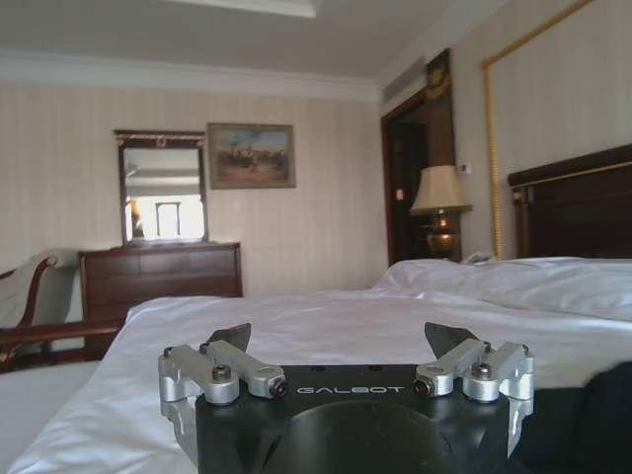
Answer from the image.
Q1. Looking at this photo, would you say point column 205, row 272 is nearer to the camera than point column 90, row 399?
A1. No

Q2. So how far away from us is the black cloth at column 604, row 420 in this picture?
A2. 0.40 m

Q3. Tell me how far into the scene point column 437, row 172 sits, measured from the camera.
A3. 2.70 m

